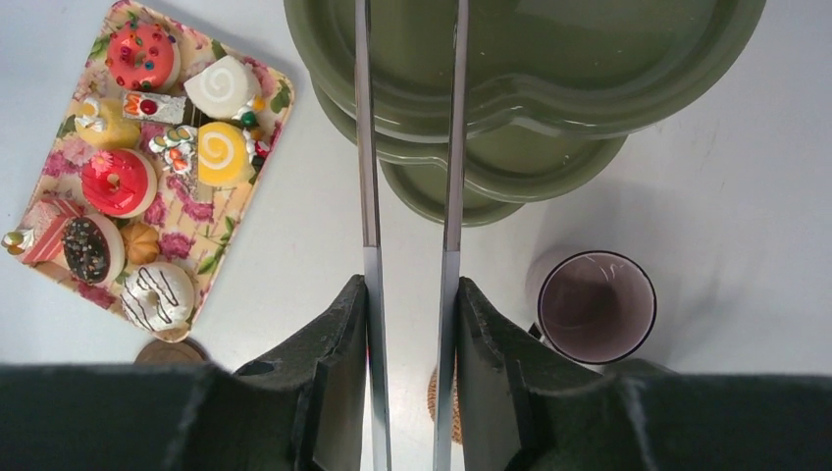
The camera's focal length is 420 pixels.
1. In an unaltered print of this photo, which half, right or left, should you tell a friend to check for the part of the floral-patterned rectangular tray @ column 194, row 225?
Left
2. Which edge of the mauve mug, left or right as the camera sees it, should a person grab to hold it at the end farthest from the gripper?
Right
